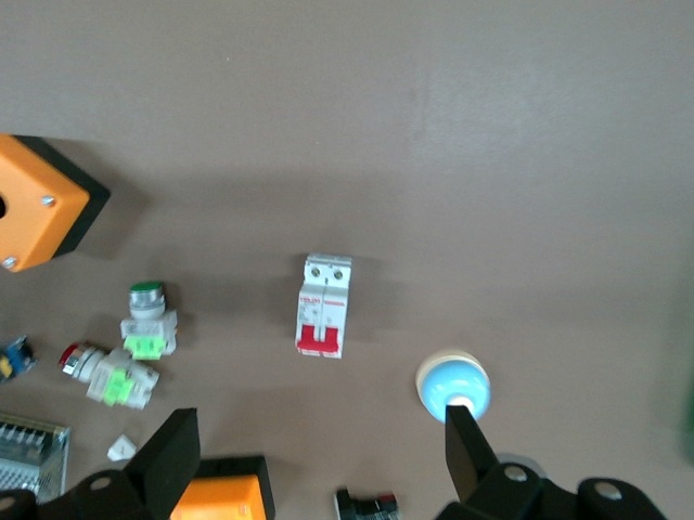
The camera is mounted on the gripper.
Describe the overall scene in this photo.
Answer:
Several electrical-looking parts are spread over a plain grey-brown surface, including a white circuit breaker with a red switch, two push-button units with bright green parts, and a round blue-and-white object. Orange-and-black boxes and a metal-cased unit are partly cut off at the edges. Black gripper fingers reach in from the bottom.
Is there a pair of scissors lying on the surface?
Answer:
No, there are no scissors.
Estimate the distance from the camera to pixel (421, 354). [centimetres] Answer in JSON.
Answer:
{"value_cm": 38.9}
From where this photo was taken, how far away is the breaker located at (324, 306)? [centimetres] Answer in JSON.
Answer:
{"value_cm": 31.2}
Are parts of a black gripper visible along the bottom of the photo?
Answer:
Yes, they are.
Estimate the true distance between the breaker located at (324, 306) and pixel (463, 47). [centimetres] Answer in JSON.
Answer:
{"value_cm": 22.6}
